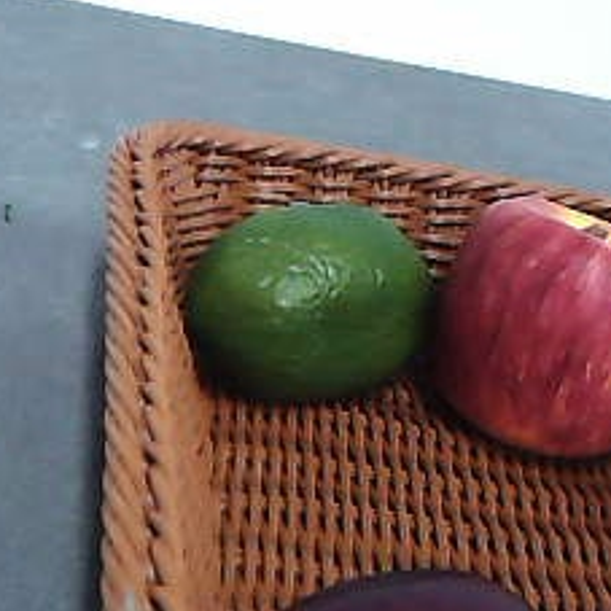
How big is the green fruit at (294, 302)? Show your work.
Physical size ≈ 7.1 cm
Edge pixels: (187, 302), (426, 302)
Size in pixels = 426 - 187 = 239 px
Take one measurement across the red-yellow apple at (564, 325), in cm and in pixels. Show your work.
Physical size ≈ 6.7 cm
Edge pixels: (526, 449), (597, 220)
Size in pixels = √((597 - 526)² + (449 - 220)²) = 240 px
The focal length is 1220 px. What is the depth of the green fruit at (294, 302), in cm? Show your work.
Depth = focal length · physical size / size in pixels = 1220 · 7.1 / 239 = 36.2 cm
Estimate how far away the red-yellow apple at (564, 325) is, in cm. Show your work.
Depth = focal length · physical size / size in pixels = 1220 · 6.7 / 240 = 34.1 cm
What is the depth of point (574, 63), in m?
0.728
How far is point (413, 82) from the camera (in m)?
0.706
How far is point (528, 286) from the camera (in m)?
0.336
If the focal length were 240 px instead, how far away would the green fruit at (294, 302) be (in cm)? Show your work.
Depth = focal length · physical size / size in pixels = 240 · 7.1 / 239 = 7.1 cm
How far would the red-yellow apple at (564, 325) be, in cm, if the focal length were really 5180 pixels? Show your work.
Depth = focal length · physical size / size in pixels = 5180 · 6.7 / 240 = 144.6 cm
